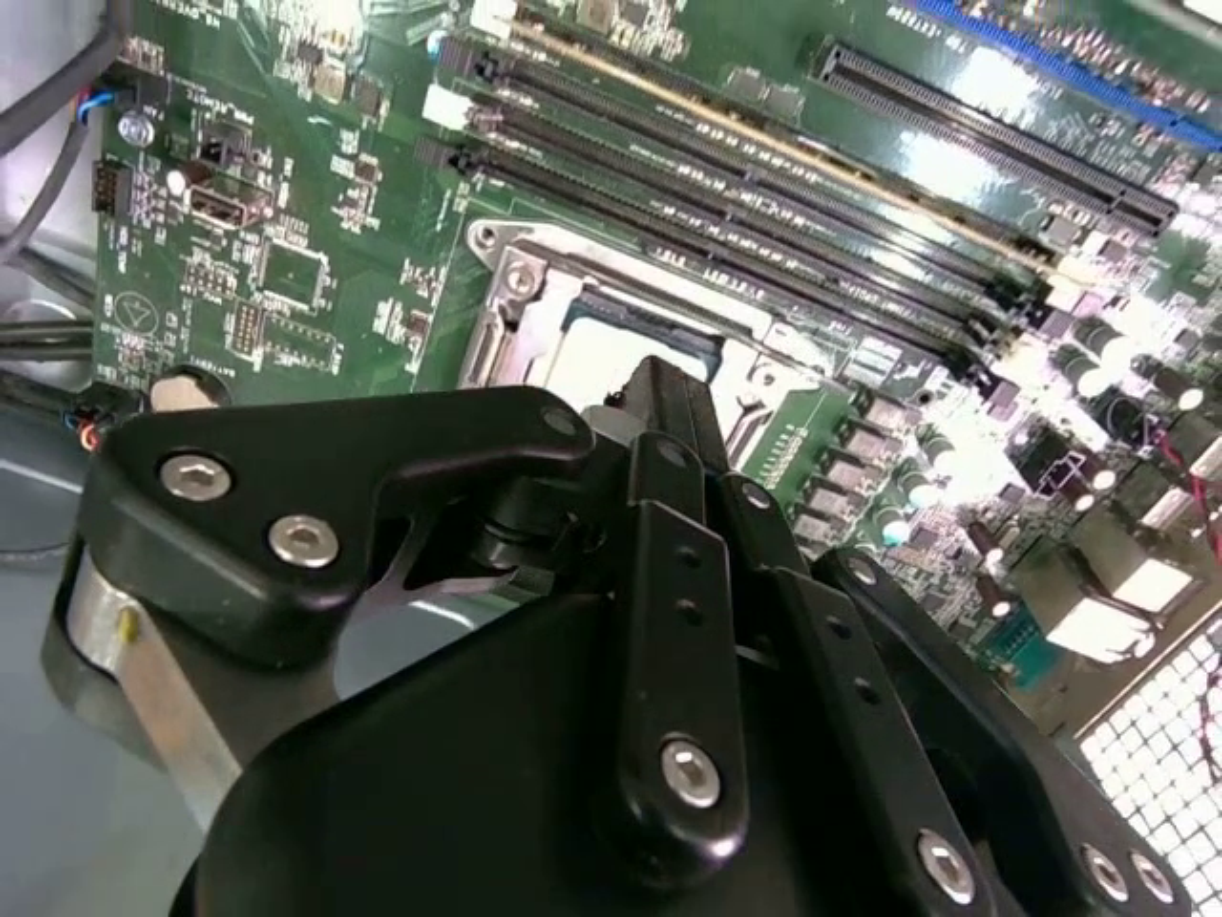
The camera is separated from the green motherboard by 19.0cm.
